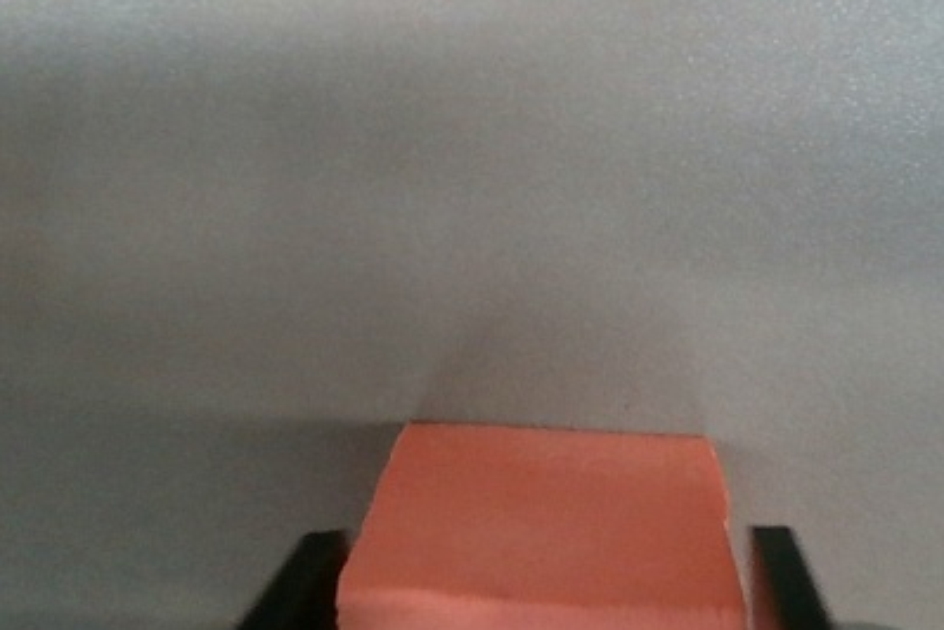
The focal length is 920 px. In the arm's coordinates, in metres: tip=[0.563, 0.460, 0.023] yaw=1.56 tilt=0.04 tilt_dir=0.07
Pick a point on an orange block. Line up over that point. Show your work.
Orange block: at (542, 609)
Where the gripper would land: (548, 562)
Offset right in the image ≈ 0.001 m
Offset up in the image ≈ 0.009 m (measured in the arm's xy plane; from this camera angle, the point appears below the landing spot)
Image right, in the arm's axes = (cos(yaw), sin(yaw)) = (cos(1.56), sin(1.56)) = (0.011, 1.000)
Image up, in the arm's axes = (-sin(yaw), cos(yaw)) = (-1.000, 0.011)
Move = offset right × image right + offset up × image up = 0.001 × (0.011, 1.000) + 0.009 × (-1.000, 0.011) = (-0.009, 0.001) m
New position = tip + move = (0.563, 0.460) + (-0.009, 0.001) = (0.554, 0.461) m
Length of the move = √((-0.009)² + 0.001²) = 0.009 m
Already lined up (within 0.02 m)? 0.009 < 0.02, so yes
